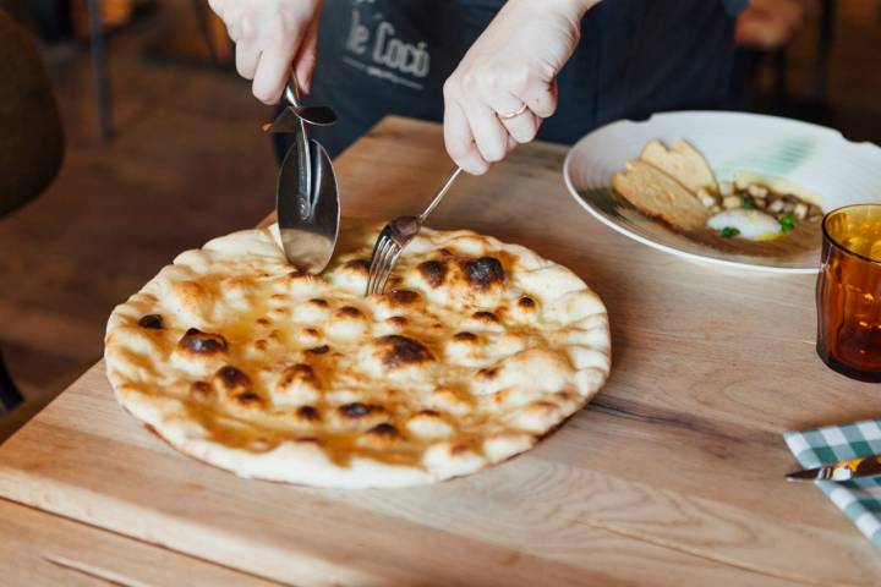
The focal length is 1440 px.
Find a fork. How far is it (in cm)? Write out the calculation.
Position in the image: (399, 240)
Opposite edges: (365, 294), (457, 166)
Size in pixels = sqrt((457 - 365)^2 + (294 - 166)^2) = 158 px
Physical size ≈ 10.3 cm
Distance from the camera = focal length * physical size / size in pixels = 1440 * 10.3 / 158 = 93.9 cm
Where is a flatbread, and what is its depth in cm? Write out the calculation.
Position in the image: (359, 358)
Opposite edges: (109, 362), (608, 351)
Size in pixels = sqrt((608 - 109)^2 + (362 - 351)^2) = 499 px
Physical size ≈ 29.9 cm
Distance from the camera = focal length * physical size / size in pixels = 1440 * 29.9 / 499 = 86.3 cm
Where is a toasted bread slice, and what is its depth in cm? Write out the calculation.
Position in the image: (660, 196)
Opposite edges: (617, 173), (705, 223)
Size in pixels = sqrt((705 - 617)^2 + (223 - 173)^2) = 101 px
Physical size ≈ 7.6 cm
Distance from the camera = focal length * physical size / size in pixels = 1440 * 7.6 / 101 = 108.4 cm
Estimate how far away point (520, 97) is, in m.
0.969
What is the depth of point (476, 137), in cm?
97.7
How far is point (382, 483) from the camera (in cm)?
78.3
